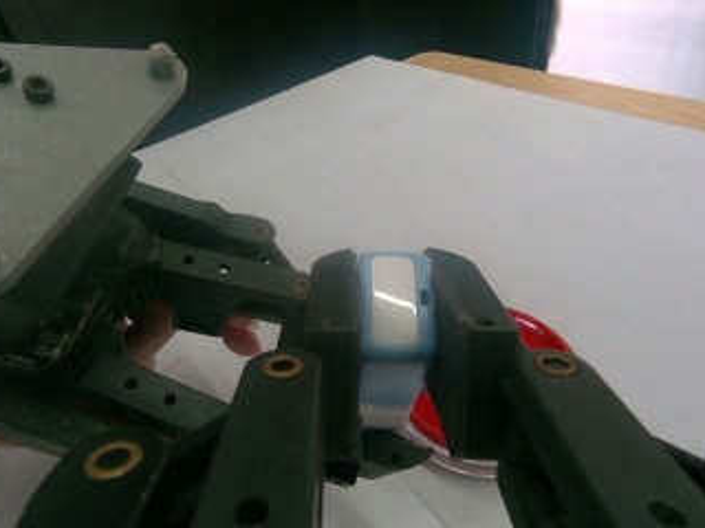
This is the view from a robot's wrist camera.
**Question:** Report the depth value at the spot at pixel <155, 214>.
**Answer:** 14.2 centimetres.

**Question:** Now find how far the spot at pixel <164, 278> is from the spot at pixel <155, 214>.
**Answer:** 2.0 centimetres.

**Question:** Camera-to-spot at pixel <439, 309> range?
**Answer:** 8.6 centimetres.

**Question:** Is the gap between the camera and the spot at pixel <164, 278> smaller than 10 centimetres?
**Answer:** Nope.

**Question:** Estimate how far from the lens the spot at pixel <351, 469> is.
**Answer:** 12.8 centimetres.

